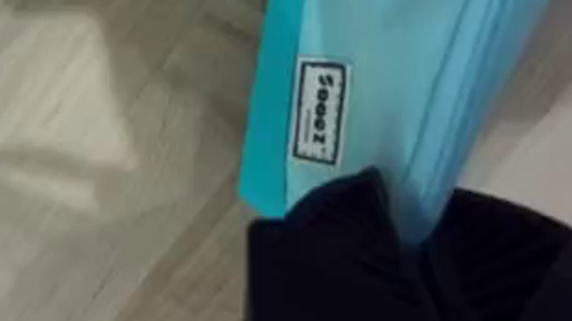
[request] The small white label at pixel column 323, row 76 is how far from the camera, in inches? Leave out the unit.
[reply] 7.9
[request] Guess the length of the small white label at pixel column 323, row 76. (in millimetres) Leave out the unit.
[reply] 30
